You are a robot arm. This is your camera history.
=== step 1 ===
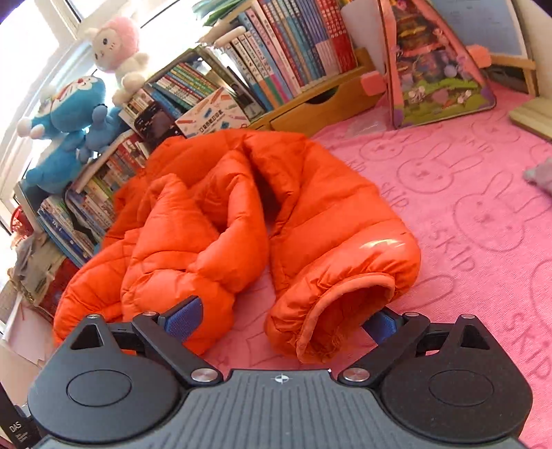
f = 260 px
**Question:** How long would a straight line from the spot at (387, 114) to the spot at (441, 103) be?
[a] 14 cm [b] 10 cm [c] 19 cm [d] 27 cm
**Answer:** [b]

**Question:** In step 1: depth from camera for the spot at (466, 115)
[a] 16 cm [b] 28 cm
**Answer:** [b]

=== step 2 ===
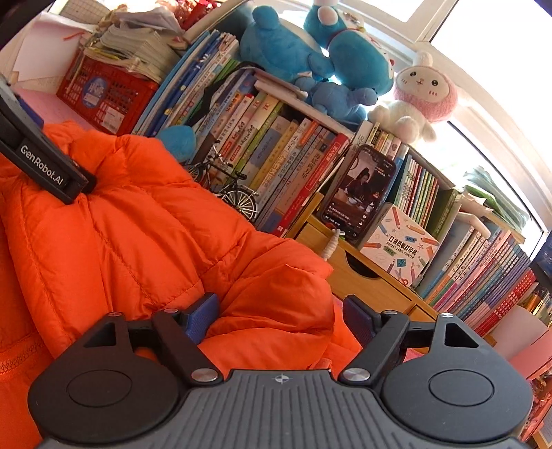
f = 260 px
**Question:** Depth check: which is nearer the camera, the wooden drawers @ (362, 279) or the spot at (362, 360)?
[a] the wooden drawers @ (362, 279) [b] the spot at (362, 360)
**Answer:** [b]

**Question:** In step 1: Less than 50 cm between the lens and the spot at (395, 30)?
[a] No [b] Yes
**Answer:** [b]

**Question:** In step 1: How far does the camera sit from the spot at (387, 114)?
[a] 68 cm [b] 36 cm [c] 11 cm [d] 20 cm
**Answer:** [b]

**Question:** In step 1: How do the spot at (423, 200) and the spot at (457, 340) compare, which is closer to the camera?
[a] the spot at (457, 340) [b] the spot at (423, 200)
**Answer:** [a]

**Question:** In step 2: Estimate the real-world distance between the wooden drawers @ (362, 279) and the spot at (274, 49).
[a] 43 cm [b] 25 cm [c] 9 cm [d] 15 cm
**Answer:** [a]

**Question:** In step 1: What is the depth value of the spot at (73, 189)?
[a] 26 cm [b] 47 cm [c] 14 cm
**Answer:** [b]

